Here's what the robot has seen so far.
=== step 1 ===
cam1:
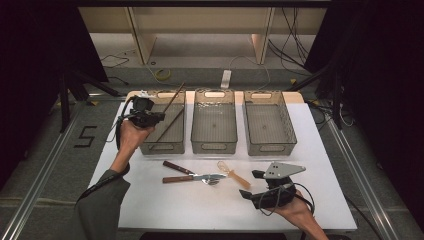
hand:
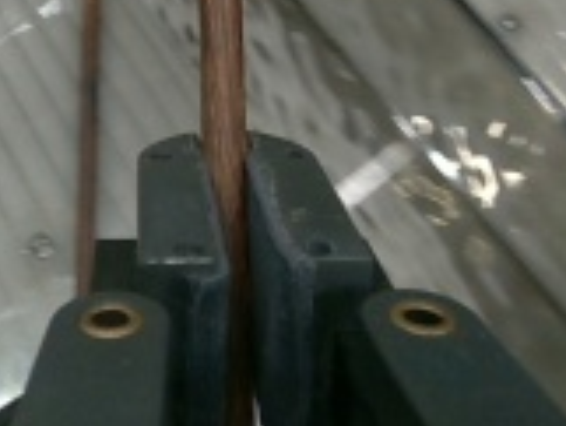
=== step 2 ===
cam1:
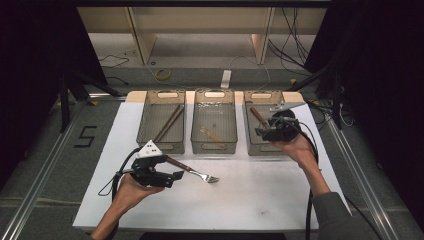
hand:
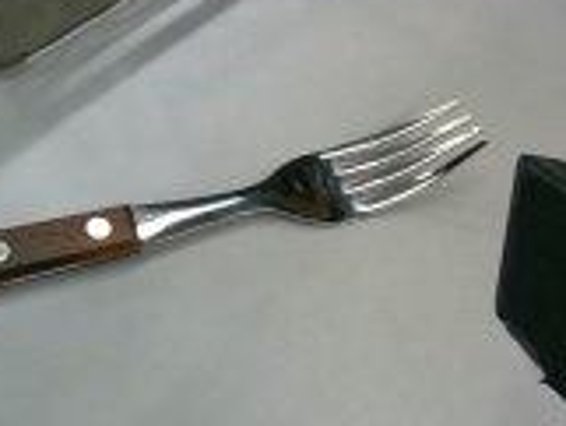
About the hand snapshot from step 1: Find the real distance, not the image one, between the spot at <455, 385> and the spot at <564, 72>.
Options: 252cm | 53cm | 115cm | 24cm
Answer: 24cm
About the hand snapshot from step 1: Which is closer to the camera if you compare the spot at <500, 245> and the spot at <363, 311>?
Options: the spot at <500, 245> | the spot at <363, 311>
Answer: the spot at <363, 311>
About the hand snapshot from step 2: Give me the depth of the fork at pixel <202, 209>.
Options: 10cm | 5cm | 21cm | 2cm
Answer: 21cm
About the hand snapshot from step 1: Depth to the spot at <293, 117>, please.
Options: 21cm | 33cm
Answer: 21cm
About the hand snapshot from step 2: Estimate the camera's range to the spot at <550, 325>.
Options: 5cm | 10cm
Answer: 10cm
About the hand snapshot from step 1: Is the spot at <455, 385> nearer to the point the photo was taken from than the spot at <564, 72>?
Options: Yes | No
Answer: Yes
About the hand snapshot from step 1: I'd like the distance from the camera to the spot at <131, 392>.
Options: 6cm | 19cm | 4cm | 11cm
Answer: 6cm
